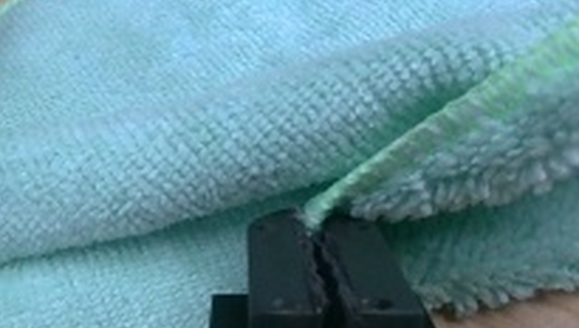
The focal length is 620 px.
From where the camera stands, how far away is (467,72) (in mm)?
93

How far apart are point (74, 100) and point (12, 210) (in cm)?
6.5

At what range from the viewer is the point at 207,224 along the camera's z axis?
0.11 meters

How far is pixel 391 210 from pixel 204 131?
31 mm

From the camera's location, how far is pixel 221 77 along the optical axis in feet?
0.49

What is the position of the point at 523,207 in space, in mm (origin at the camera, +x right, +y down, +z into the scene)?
(36, 7, 98)

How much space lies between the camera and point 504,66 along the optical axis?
3.58 inches

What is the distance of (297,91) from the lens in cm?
9.3

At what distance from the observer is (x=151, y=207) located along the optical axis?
93 millimetres

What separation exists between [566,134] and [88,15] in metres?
0.14

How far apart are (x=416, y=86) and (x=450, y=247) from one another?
0.084 ft

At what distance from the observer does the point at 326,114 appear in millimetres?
92

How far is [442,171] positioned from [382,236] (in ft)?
0.04

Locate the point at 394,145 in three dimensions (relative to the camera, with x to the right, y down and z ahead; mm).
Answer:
(15, -2, 91)

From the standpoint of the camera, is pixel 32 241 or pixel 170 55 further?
pixel 170 55

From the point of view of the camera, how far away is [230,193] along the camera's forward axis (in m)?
0.09

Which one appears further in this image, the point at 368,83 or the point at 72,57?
the point at 72,57

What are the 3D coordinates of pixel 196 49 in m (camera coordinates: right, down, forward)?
(-0.025, -0.030, 0.163)

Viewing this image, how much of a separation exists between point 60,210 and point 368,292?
0.162 ft

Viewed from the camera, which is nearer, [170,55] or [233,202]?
[233,202]

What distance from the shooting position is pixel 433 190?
93 mm
